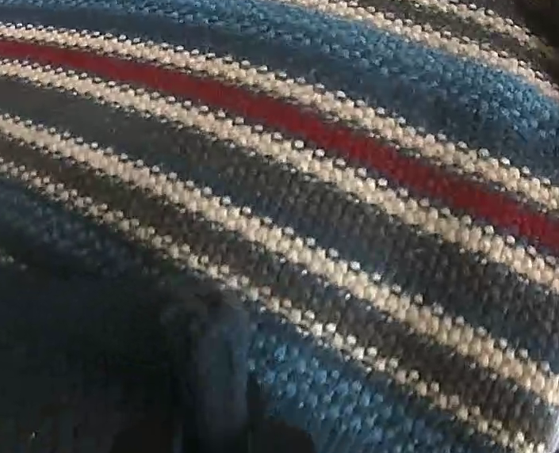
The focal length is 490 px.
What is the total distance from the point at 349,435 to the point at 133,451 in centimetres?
5.4

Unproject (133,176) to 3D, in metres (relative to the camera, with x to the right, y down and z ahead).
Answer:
(-0.044, -0.016, 0.142)

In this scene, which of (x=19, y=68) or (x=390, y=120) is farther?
(x=19, y=68)

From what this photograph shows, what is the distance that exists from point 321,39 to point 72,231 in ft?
0.330

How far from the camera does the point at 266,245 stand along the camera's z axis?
0.129 m

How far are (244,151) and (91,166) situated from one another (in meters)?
0.049

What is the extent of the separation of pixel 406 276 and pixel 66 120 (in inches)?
4.78

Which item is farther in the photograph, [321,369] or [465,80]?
[465,80]

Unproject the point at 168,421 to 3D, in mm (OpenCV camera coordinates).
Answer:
(-23, 42, 96)

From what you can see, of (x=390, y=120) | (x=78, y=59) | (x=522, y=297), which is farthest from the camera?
(x=78, y=59)

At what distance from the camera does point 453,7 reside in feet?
0.491

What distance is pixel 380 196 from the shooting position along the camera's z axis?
0.428 ft

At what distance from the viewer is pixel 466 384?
11.0 cm

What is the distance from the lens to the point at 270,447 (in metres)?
0.090

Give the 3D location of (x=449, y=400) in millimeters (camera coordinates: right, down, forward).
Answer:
(43, 42, 110)

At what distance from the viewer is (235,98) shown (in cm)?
14.8

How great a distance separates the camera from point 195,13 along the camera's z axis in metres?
0.164

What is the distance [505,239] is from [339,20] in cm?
8.8

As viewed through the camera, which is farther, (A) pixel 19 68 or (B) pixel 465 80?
(A) pixel 19 68

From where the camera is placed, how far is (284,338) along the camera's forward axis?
0.120m

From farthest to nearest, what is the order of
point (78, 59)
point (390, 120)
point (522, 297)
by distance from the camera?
point (78, 59)
point (390, 120)
point (522, 297)

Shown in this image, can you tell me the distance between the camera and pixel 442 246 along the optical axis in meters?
0.123

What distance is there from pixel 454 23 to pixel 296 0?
0.181 ft
